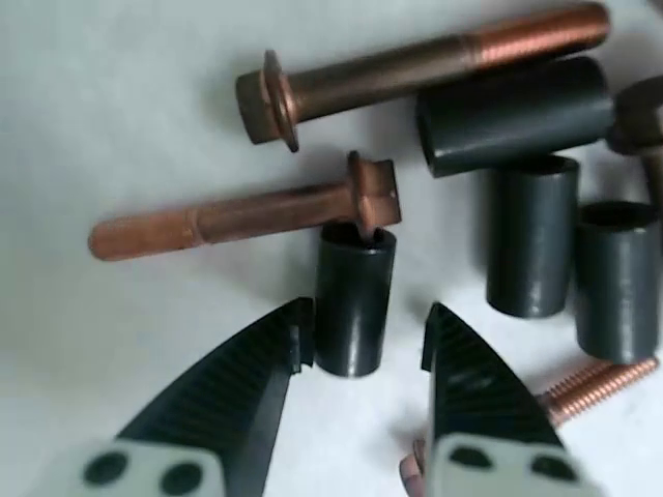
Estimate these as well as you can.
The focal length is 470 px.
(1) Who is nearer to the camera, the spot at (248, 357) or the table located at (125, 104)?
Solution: The spot at (248, 357)
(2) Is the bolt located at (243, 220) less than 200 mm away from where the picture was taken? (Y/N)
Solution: Y
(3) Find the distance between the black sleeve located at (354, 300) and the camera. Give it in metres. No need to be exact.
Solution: About 0.13 m
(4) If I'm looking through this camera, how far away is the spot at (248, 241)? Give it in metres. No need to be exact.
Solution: About 0.15 m
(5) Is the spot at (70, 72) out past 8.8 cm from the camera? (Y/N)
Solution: Y
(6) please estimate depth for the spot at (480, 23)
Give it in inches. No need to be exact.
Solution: About 5 in
